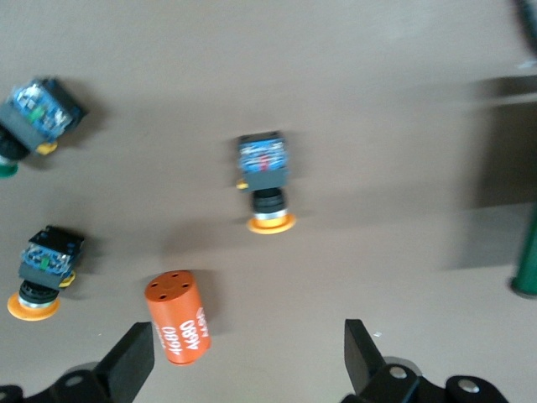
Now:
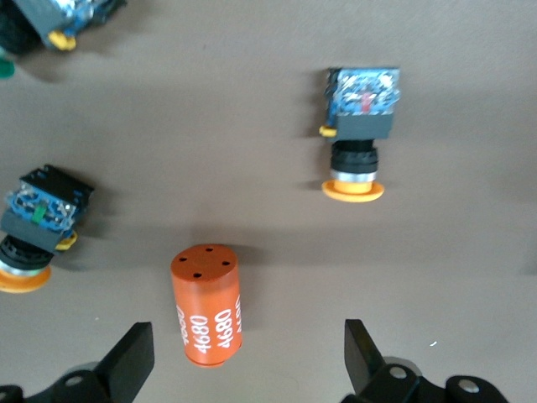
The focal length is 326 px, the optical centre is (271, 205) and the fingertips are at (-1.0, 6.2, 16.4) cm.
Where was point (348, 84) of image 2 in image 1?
[247, 152]
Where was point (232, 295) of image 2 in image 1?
[193, 308]
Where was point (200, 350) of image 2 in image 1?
[175, 352]
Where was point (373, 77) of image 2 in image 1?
[266, 145]
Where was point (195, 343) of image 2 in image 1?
[170, 348]
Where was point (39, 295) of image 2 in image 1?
[52, 320]
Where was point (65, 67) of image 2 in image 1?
[52, 158]
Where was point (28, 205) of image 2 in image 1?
[36, 258]
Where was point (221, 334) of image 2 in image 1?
[188, 339]
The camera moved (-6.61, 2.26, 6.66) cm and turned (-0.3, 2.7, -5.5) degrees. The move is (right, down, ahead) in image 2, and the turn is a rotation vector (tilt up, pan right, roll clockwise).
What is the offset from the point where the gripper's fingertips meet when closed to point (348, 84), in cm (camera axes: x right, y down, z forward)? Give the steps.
Match in image 1: (247, 152)
Lens distortion: small
Without the rotation = (247, 152) rotated by (0.3, -2.7, 5.5) degrees = (237, 147)
Disparity in x = 237 - 348 = -111 px
Pixels from centre = 237 - 271 = -34 px
Depth = (focal length · move right - pixels from centre · move ahead) / disparity = (326 · (-6.61) - (-34) · 6.66) / (-111) = (-2154.86 - (-226.44)) / (-111) = -1928.42 / (-111) = 17.4 cm
Right of the camera = (x - centre x) · depth / focal length = (348 - 271) · 17.4 / 326 = 4.1 cm
Down from the camera = (y - centre y) · depth / focal length = (84 - 205) · 17.4 / 326 = -6.5 cm
Offset = (right, down, depth) - fingertips = (4.1, -6.5, 17.4) - (-1.0, 6.2, 16.4) = (5.1, -12.7, 1.0) cm
Would closing now pinch that exact spot? no
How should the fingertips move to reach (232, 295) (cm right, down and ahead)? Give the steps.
Match in image 1: (193, 308)
Lens distortion: small
Without the rotation = (193, 308) rotated by (0.3, -2.7, 5.5) degrees = (167, 299)
Disparity in x = 167 - 232 = -65 px
Pixels from centre = 167 - 271 = -104 px
Depth = (focal length · move right - pixels from centre · move ahead) / disparity = (326 · (-6.61) - (-104) · 6.66) / (-65) = (-2154.86 - (-692.64)) / (-65) = -1462.22 / (-65) = 22.5 cm
Right of the camera = (x - centre x) · depth / focal length = (232 - 271) · 22.5 / 326 = -2.7 cm
Down from the camera = (y - centre y) · depth / focal length = (295 - 205) · 22.5 / 326 = 6.2 cm
Offset = (right, down, depth) - fingertips = (-2.7, 6.2, 22.5) - (-1.0, 6.2, 16.4) = (-1.7, 0.0, 6.1) cm
Would closing now pinch that exact spot? no
